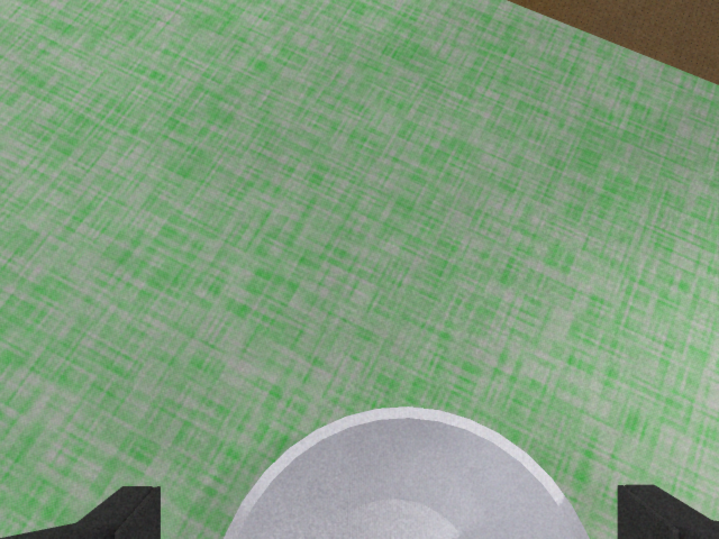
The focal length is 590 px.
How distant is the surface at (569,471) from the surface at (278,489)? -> approximately 100 mm
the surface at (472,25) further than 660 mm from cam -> no
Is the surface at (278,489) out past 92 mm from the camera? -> yes
